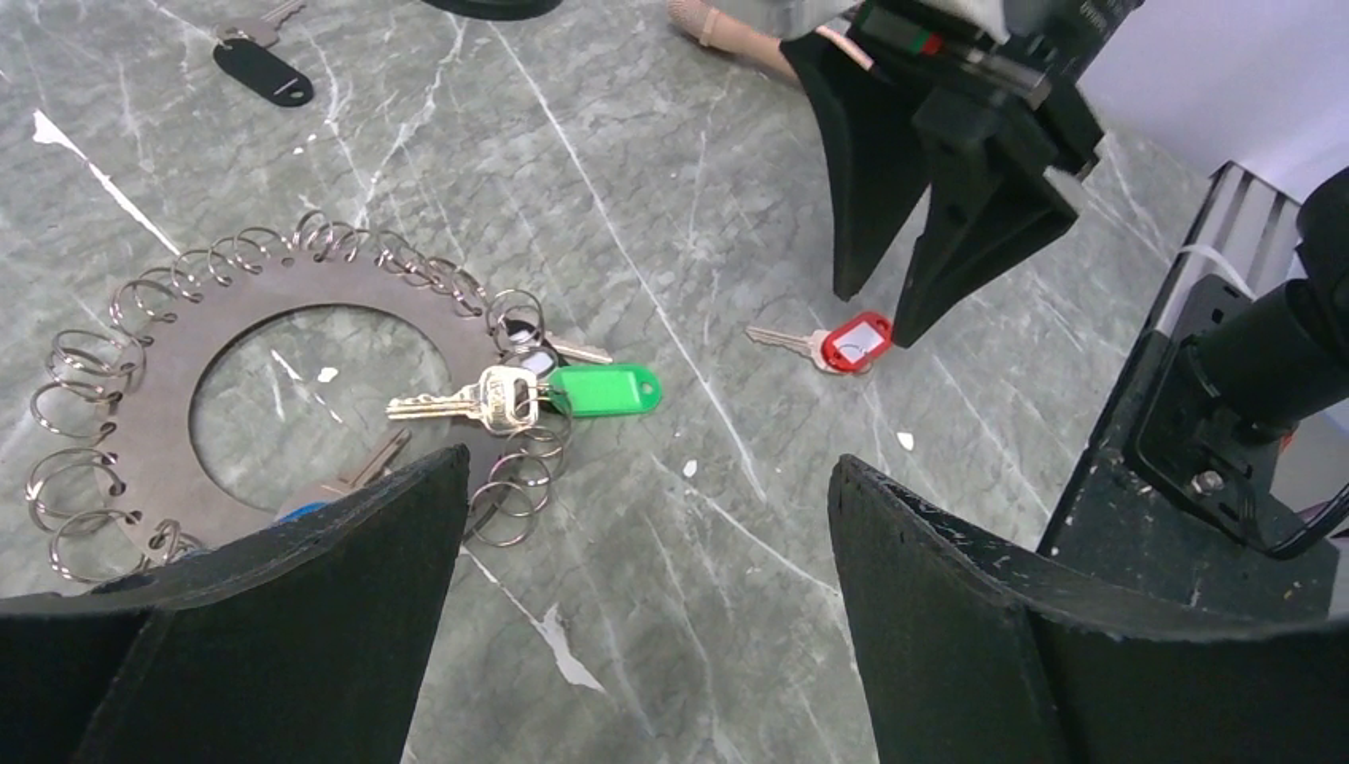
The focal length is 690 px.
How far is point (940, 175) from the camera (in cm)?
21.5
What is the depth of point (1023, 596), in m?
0.07
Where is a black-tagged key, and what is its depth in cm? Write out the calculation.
Position in the image: (245, 59)
Edges: (220, 43), (307, 102)
Apparent size = √((307 − 220)² + (102 − 43)²) = 105 px
Real size ≈ 5.2 cm
Depth = focal length × real size ÷ apparent size = 690 × 5.2 ÷ 105 = 34.2 cm
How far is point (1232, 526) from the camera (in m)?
0.33
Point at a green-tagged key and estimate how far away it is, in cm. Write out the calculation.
Position in the image: (611, 390)
Edges: (562, 392), (661, 389)
Apparent size = √((661 − 562)² + (392 − 389)²) = 99 px
Real size ≈ 4.3 cm
Depth = focal length × real size ÷ apparent size = 690 × 4.3 ÷ 99 = 30.0 cm
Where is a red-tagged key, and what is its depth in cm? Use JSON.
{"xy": [859, 341], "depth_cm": 33.3}
